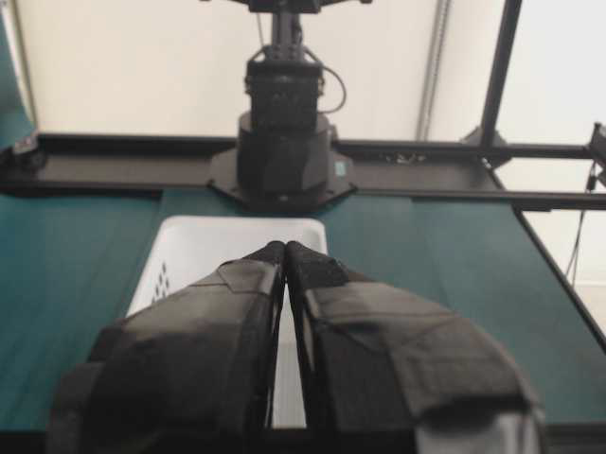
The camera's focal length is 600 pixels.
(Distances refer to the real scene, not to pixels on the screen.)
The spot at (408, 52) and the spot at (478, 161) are 0.494 m apart.
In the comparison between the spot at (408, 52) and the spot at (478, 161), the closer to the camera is the spot at (478, 161).
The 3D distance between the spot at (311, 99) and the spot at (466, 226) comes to 0.249 m.
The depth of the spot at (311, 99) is 0.728 m.
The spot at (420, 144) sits 0.915 m from the camera.
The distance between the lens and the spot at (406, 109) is 1.375 m.
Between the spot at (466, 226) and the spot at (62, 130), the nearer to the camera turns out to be the spot at (466, 226).
